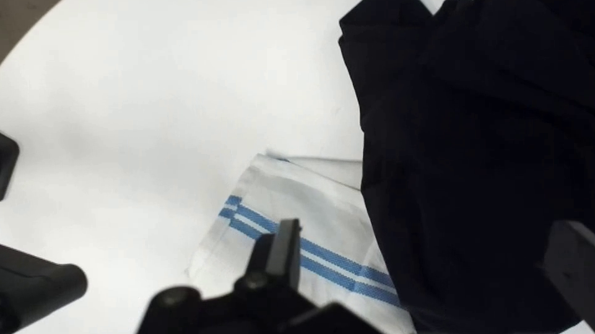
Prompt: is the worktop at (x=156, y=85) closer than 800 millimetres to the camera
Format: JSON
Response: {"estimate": true}

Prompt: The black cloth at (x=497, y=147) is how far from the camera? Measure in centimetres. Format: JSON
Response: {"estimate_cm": 30.2}

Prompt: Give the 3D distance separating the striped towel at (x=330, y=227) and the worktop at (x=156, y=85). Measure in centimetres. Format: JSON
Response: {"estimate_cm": 23.0}

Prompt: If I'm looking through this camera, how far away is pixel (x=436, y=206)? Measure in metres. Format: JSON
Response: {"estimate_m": 0.321}

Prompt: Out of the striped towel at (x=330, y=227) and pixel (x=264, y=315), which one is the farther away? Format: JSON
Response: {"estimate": "striped towel at (x=330, y=227)"}

